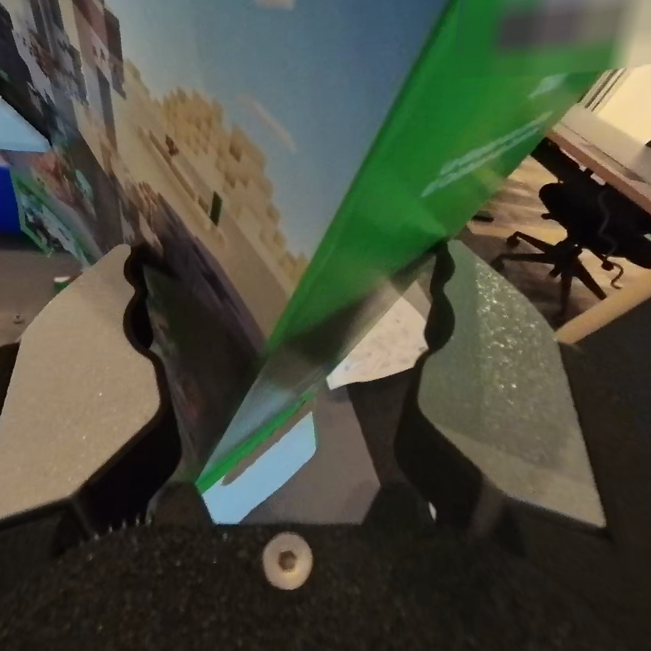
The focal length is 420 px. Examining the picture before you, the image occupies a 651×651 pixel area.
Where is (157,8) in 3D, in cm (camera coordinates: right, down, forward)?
(-3.0, -5.7, 6.5)

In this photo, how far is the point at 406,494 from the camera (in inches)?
2.55

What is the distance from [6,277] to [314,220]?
0.499 meters

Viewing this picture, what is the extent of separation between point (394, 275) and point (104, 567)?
0.086 m

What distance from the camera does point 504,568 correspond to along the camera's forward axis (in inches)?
2.19

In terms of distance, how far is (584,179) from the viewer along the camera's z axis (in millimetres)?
1660

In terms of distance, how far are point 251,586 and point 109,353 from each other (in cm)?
5.1

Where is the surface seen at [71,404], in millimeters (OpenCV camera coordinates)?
(-45, 13, 72)

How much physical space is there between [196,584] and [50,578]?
0.67 inches

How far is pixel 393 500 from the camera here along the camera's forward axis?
6.4 centimetres

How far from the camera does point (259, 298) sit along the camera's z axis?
0.089 m

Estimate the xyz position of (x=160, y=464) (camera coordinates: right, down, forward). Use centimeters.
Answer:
(-2.9, 2.3, 7.4)

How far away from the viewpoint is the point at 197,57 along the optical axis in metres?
0.065

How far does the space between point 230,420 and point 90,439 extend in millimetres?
64

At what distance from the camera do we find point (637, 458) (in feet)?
0.240

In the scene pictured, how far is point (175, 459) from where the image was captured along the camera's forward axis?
0.080m

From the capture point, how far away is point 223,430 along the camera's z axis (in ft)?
0.456
